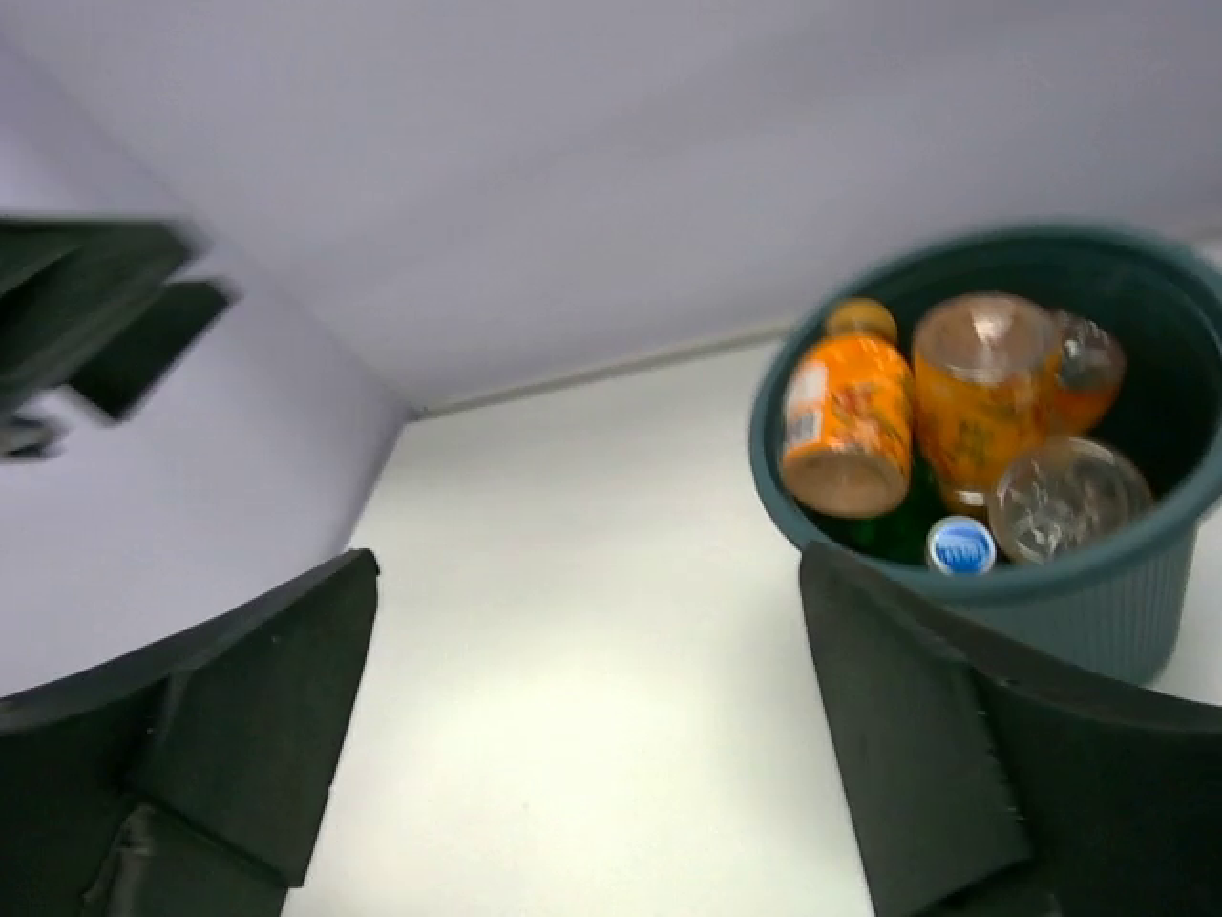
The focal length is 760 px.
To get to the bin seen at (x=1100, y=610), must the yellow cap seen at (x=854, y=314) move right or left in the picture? Right.
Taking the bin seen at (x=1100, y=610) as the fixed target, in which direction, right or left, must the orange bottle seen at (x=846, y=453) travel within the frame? Right.
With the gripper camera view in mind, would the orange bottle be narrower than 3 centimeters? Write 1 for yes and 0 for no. 0
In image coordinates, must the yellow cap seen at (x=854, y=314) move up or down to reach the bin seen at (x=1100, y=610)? Down.
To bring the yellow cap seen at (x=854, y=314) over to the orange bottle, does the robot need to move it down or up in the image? Down.
